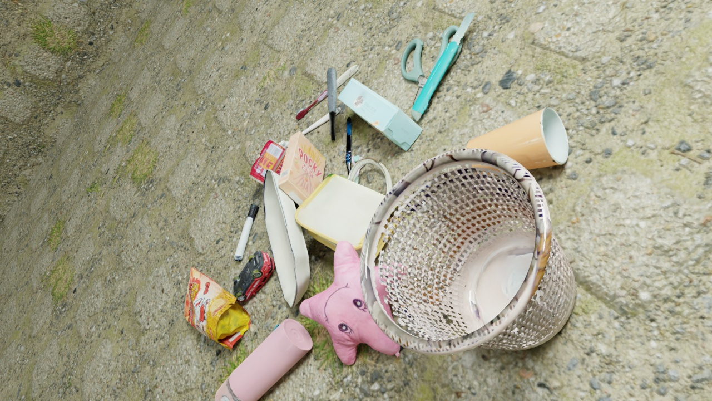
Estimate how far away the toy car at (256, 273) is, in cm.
100.4
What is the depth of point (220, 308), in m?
1.000
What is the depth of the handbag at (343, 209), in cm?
87.2
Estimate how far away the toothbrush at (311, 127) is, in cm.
110.9
